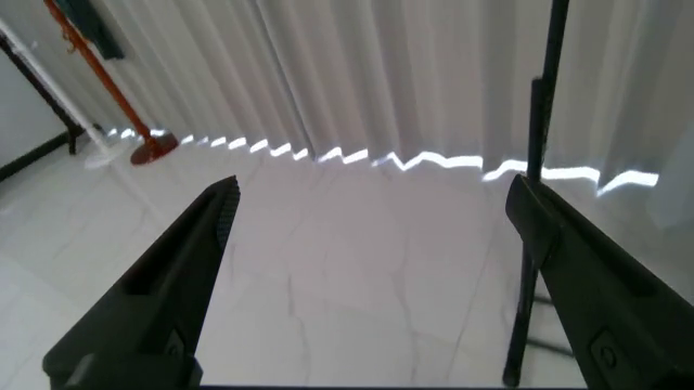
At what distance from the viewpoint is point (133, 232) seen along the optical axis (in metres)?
1.875

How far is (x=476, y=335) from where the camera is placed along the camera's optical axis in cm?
103.0

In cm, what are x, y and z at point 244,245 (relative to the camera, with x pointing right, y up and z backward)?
(-44.4, -21.3, -156.1)

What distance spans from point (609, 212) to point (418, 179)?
0.714 metres

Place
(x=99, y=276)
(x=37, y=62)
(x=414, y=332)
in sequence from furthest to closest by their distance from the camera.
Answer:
(x=37, y=62) → (x=99, y=276) → (x=414, y=332)

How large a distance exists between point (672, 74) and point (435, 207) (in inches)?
32.73

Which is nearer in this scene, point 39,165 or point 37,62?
point 37,62

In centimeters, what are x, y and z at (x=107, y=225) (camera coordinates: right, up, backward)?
(-136.0, -16.3, -200.1)

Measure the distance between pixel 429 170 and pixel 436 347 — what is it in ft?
2.648

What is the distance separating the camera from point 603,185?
1295 millimetres

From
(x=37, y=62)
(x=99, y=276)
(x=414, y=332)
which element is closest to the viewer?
(x=414, y=332)

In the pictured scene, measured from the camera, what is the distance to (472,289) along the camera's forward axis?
3.733ft

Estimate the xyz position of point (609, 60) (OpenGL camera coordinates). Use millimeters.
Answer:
(815, 424, -1066)

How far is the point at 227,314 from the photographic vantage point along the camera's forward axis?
1.301 metres

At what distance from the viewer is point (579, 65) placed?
1113mm

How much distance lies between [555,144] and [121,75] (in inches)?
102.52

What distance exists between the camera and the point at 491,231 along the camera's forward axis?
128.3 centimetres

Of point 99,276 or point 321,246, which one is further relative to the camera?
point 99,276

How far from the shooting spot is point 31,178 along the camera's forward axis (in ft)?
9.281

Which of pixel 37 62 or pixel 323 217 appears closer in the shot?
pixel 323 217

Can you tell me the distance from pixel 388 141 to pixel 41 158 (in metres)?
3.223

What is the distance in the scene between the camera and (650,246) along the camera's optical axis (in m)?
1.093

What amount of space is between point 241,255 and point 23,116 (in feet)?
9.328
